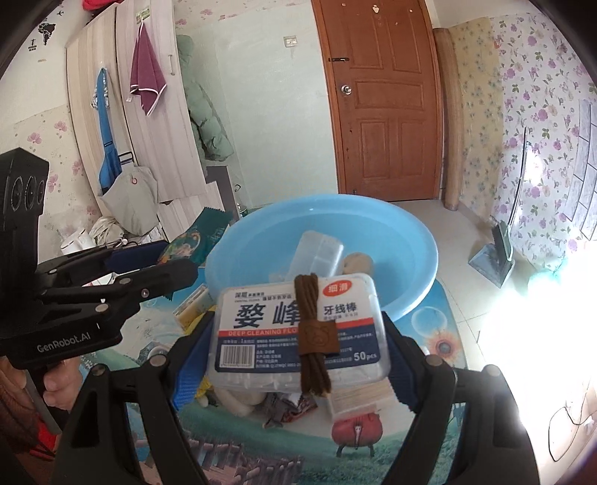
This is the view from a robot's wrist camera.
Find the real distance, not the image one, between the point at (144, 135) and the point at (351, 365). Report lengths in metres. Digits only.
1.095
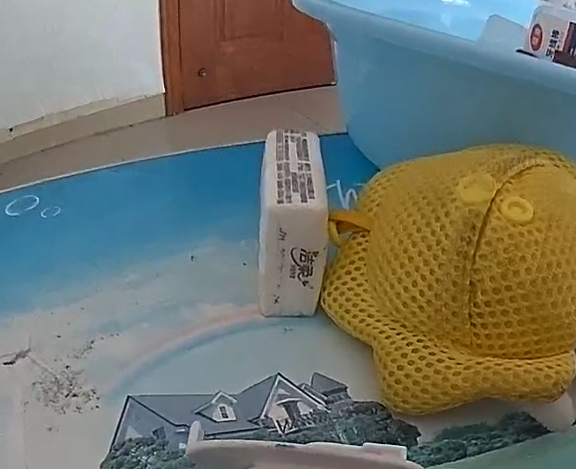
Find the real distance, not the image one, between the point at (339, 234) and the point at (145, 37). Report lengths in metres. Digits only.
1.527
